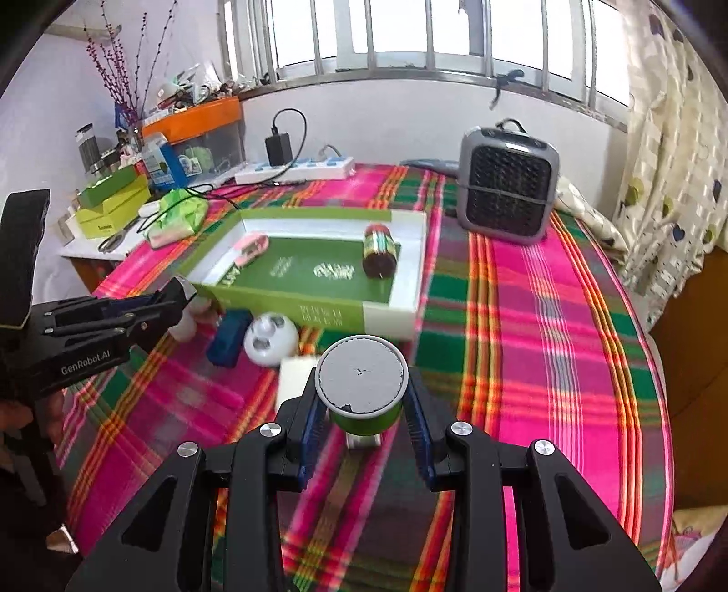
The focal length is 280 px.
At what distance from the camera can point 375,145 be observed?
63.2 centimetres

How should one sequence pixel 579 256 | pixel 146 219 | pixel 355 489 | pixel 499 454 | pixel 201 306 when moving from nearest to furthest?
1. pixel 499 454
2. pixel 355 489
3. pixel 201 306
4. pixel 579 256
5. pixel 146 219

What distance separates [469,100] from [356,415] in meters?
0.694

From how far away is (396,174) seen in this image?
1.620 ft

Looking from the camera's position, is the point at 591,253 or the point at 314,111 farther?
the point at 314,111

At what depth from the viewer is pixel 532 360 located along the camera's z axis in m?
0.190

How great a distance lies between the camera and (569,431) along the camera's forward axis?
0.143 metres

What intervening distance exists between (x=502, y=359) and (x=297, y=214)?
274mm

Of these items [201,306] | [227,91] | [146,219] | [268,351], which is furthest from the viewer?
[227,91]

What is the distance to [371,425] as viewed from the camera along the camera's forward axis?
0.099 meters

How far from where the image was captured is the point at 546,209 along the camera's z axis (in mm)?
254

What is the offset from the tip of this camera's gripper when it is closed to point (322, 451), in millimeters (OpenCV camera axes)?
(-26, 54, 29)

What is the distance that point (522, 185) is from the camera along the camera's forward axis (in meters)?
0.250

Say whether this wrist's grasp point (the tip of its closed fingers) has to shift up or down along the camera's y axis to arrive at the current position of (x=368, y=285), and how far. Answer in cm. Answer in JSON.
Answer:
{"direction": "up", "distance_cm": 5.5}

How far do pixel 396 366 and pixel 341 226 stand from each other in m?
0.250

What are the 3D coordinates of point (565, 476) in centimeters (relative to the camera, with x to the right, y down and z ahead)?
(5.6, 4.7, 5.0)

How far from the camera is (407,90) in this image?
1.681 ft

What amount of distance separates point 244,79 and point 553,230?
826 mm

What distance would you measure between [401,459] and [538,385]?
0.382 feet

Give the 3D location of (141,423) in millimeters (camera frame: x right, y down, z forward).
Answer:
(-184, 98, 164)

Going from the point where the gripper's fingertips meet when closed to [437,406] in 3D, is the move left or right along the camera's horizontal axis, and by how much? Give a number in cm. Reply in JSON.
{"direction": "right", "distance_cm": 2.5}

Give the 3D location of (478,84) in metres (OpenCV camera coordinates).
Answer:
(0.268, -0.508, 0.452)

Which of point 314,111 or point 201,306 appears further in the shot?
point 314,111

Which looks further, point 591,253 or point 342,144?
point 342,144

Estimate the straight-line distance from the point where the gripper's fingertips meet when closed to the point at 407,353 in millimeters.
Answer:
84

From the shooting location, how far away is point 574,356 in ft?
0.610

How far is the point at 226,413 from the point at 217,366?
45 millimetres
